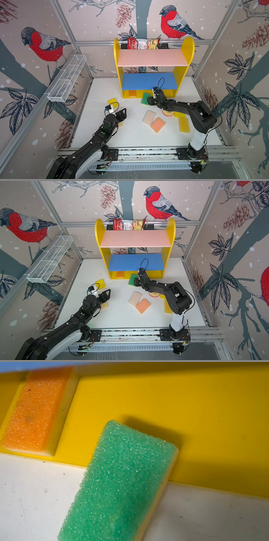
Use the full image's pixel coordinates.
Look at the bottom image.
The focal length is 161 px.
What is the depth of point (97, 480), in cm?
14.7
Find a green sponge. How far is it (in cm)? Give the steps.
Location: (115, 499)
Endpoints: (79, 488), (151, 519)
Size in pixels = sqrt((151 - 79)^2 + (519 - 488)^2) = 78 px
Actual size ≈ 7.1 cm
Distance = focal length * actual size / size in pixels = 161 * 7.1 / 78 = 14.7 cm
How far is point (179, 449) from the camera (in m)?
0.150
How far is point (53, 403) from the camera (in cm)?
18.9
